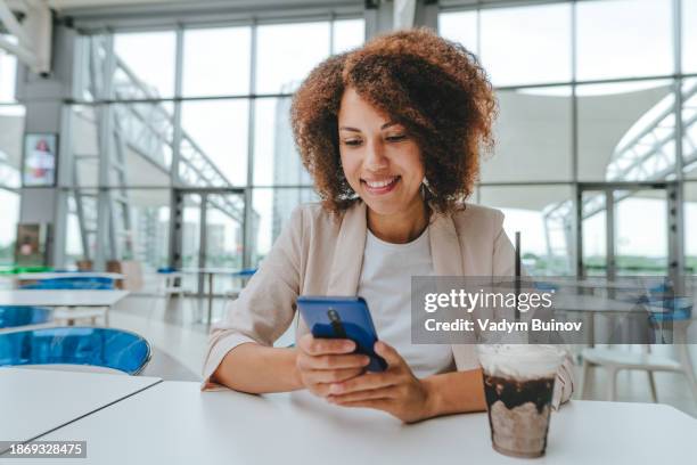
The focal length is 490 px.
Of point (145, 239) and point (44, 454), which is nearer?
point (44, 454)

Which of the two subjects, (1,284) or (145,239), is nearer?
(1,284)

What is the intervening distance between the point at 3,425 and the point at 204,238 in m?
8.63

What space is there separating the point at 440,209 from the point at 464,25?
7.89 metres

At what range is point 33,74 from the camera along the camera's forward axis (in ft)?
31.2

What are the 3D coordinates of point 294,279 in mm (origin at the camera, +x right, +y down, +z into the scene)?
(-134, 117, 1212)

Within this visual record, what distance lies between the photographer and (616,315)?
246 cm

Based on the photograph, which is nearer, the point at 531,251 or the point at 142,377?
the point at 142,377

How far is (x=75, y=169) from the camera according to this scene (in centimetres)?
952

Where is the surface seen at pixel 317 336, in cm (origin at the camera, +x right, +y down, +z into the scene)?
(-5, 15, 72)

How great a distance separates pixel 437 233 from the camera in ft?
4.03

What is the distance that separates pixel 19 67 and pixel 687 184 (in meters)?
11.9

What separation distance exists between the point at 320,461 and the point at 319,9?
9153 millimetres

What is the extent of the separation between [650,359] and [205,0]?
8.93 meters

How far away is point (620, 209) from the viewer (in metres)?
7.39

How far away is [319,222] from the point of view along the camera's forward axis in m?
1.25

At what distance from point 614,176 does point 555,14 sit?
2.76m

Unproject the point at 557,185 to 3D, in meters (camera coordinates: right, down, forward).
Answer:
(3.28, -0.74, 7.69)

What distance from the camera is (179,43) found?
9.17 m

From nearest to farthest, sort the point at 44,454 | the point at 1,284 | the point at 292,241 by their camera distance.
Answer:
the point at 44,454
the point at 292,241
the point at 1,284

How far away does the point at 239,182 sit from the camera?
8.82 m

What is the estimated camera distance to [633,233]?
729cm

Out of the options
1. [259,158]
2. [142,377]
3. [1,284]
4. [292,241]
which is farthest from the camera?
[259,158]
